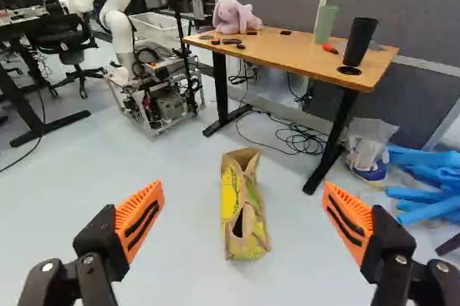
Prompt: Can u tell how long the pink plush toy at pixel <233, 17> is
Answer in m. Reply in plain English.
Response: The span of the pink plush toy at pixel <233, 17> along its longest direction is 0.262 m.

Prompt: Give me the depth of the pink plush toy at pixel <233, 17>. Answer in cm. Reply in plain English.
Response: Relative to the camera, the pink plush toy at pixel <233, 17> sits at a depth of 118.4 cm.

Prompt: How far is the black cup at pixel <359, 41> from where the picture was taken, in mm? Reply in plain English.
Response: The estimated depth of the black cup at pixel <359, 41> from the camera is 762 mm.

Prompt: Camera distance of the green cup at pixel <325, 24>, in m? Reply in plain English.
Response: Relative to the camera, the green cup at pixel <325, 24> sits at a depth of 1.011 m.

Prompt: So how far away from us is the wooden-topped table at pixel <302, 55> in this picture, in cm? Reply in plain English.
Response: The wooden-topped table at pixel <302, 55> sits 93.5 cm from the camera.

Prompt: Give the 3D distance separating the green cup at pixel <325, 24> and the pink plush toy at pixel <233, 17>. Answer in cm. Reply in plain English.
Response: distance from the green cup at pixel <325, 24> to the pink plush toy at pixel <233, 17> is roughly 52.5 cm

